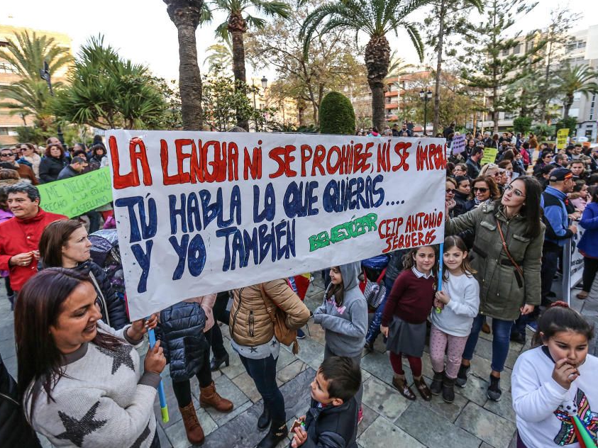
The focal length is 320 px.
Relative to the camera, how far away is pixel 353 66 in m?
21.2

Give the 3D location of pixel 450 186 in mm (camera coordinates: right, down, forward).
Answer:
(2156, -539, 4425)

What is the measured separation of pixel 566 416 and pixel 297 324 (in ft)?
5.07

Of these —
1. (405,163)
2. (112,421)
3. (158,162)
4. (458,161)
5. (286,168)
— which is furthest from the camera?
(458,161)

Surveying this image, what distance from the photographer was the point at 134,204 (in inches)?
64.6

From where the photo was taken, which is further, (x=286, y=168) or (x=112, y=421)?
(x=286, y=168)

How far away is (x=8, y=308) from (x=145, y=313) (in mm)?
4865

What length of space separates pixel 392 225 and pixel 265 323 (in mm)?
1291

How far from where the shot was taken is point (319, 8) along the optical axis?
1107cm

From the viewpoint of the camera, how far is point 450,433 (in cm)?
258

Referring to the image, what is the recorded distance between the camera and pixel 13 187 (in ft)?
9.64

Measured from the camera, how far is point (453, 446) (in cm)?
247

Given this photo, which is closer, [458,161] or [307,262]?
[307,262]

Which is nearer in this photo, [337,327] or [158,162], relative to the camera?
[158,162]

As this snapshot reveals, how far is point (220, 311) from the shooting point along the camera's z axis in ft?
12.2

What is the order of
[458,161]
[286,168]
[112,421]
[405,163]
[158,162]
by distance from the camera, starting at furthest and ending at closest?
[458,161] → [405,163] → [286,168] → [158,162] → [112,421]

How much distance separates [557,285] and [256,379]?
533cm

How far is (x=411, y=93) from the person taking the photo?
35510mm

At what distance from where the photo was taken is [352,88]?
2589cm

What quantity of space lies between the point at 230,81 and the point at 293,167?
387 inches

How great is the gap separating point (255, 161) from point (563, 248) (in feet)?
14.0

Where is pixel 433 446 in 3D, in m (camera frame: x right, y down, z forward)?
(1.06, 1.75, 2.48)

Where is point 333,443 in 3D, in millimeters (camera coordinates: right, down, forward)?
(178, 1113, 1617)
